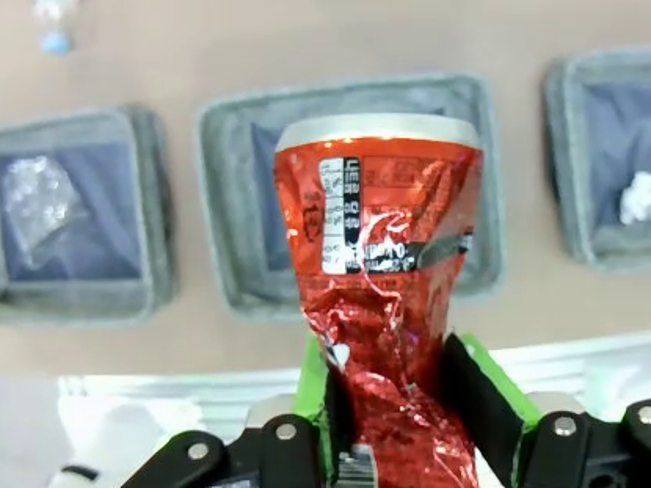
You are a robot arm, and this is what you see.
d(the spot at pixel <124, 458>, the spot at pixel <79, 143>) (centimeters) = 43.8
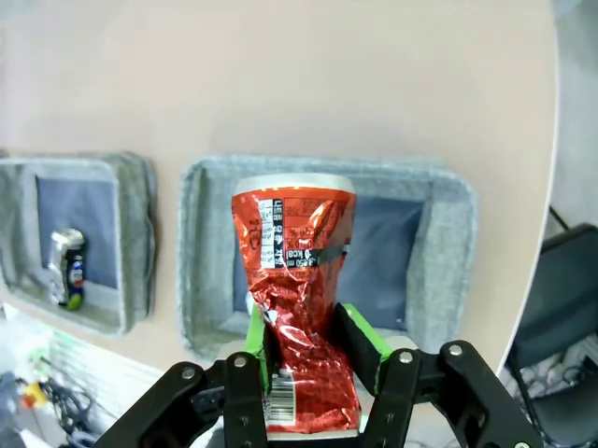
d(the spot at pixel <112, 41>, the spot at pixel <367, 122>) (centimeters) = 36.8
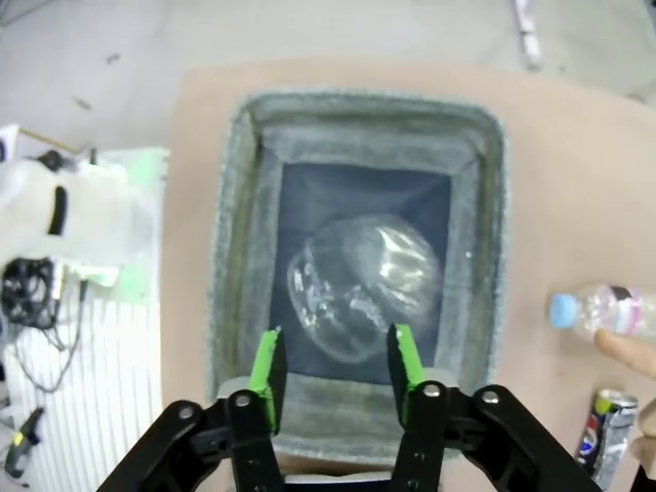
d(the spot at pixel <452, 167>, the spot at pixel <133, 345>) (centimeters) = 51.2
